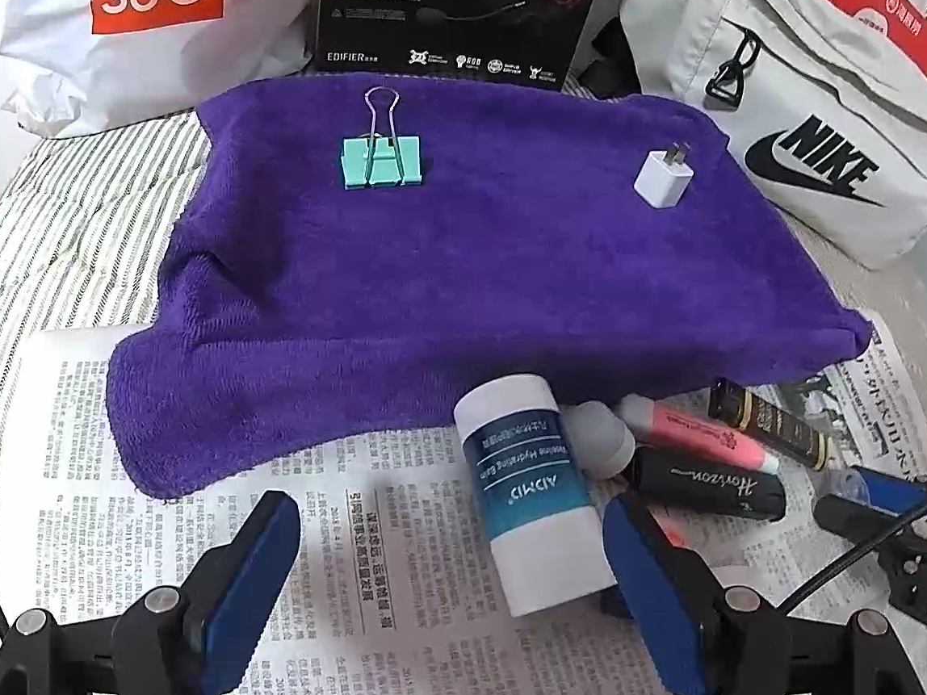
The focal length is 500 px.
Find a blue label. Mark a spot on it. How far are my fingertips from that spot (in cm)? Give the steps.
Where the fingertips would meet: pixel (451, 499), depth ≈ 13.1 cm
Blue label: pixel (529, 477), depth ≈ 14.7 cm
Ahead = object depth − fingertip depth = 14.7 − 13.1 = 1.6 cm
Right of the fingertips ≈ 2.4 cm
Down from the fingertips ≈ -0.2 cm
Distance = √(ahead² + right² + down²) = √(1.6² + 2.4² + (-0.2)²) = 2.9 cm
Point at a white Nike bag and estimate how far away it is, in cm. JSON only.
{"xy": [847, 138], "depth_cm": 27.4}
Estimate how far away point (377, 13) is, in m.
0.299
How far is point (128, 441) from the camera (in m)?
0.140
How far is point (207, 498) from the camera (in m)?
0.155
